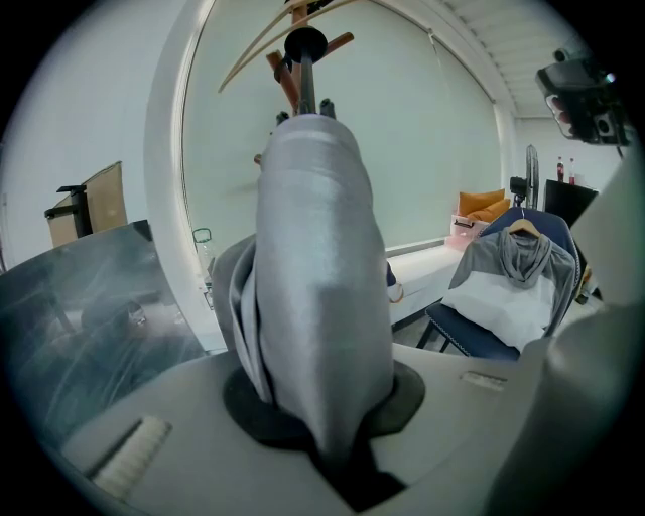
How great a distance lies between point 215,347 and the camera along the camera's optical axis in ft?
1.571

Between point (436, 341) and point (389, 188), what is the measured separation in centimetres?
104.4

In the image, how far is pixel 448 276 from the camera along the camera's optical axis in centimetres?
88.7

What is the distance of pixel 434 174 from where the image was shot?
823 mm

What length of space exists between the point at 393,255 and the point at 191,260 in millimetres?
1076

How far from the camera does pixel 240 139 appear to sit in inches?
17.90

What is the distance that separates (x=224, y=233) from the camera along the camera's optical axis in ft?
1.816

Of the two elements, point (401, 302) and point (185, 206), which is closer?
point (185, 206)

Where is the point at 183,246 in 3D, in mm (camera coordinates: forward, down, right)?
(435, -38, -499)

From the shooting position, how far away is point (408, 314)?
2.750 ft

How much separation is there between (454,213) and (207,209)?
1665mm

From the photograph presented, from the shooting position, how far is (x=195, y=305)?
1.478 ft

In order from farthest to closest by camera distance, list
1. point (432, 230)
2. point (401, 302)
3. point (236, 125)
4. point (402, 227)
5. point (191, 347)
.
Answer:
1. point (432, 230)
2. point (402, 227)
3. point (401, 302)
4. point (236, 125)
5. point (191, 347)

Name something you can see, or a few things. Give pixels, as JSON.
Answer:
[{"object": "folded grey umbrella", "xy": [311, 261]}, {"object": "black handle", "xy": [303, 45]}]

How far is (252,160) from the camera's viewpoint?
49.9cm

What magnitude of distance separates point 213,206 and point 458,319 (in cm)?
96.8

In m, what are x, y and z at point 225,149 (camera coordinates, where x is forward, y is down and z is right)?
(0.449, -0.409, -0.370)
